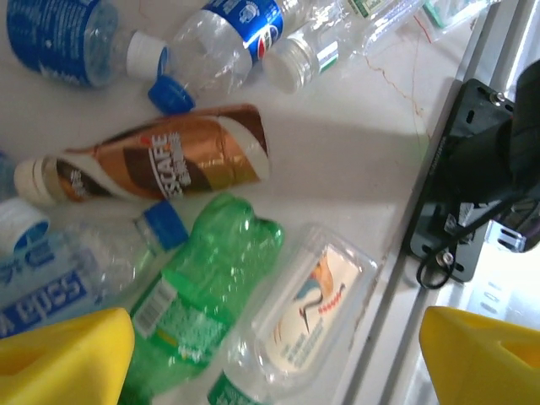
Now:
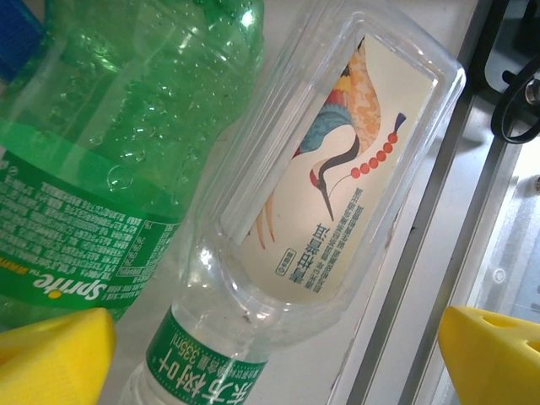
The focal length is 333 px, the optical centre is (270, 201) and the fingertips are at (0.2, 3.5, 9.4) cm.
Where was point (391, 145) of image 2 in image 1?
[338, 298]
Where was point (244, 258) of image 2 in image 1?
[266, 347]
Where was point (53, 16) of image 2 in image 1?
[195, 230]
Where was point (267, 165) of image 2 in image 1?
[279, 305]
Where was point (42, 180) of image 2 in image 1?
[190, 305]
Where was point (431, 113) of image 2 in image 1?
[358, 284]
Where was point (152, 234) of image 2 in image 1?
[224, 331]
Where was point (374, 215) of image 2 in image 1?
[329, 332]
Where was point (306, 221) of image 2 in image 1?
[296, 332]
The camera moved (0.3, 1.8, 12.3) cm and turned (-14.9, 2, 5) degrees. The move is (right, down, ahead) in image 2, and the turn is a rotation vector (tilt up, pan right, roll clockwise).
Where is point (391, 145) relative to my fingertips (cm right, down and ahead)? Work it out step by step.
Match in image 1: (338, 298)
Lens distortion: small
With the camera's turn undone = (338, 298) rotated by (14.9, -2, -5) degrees = (328, 203)
Parallax in x = 328 - 391 = -63 px
Pixels from centre = 328 - 270 = 58 px
Depth = (focal length · move right - pixels from centre · move ahead) / parallax = (333 · 0.3 - 58 · 12.3) / (-63) = (99.9 - 713.4) / (-63) = -613.5 / (-63) = 9.7 cm
Right of the camera = (x - centre x) · depth / focal length = (391 - 270) · 9.7 / 333 = 3.5 cm
Down from the camera = (y - centre y) · depth / focal length = (145 - 201) · 9.7 / 333 = -1.6 cm
Offset = (right, down, depth) - fingertips = (3.5, -1.6, 9.7) - (0.2, 3.5, 9.4) = (3.3, -5.1, 0.3) cm
Between the fingers? no
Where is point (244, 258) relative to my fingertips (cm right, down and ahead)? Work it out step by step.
Match in image 1: (266, 347)
Lens distortion: small
With the camera's turn undone = (266, 347) rotated by (14.9, -2, -5) degrees = (263, 253)
Parallax in x = 263 - 244 = 19 px
Pixels from centre = 263 - 270 = -7 px
Depth = (focal length · move right - pixels from centre · move ahead) / parallax = (333 · 0.3 - (-7) · 12.3) / 19 = (99.9 - (-86.1)) / 19 = 186 / 19 = 9.8 cm
Right of the camera = (x - centre x) · depth / focal length = (244 - 270) · 9.8 / 333 = -0.8 cm
Down from the camera = (y - centre y) · depth / focal length = (258 - 201) · 9.8 / 333 = 1.7 cm
Offset = (right, down, depth) - fingertips = (-0.8, 1.7, 9.8) - (0.2, 3.5, 9.4) = (-1.0, -1.8, 0.4) cm
Between the fingers? maybe
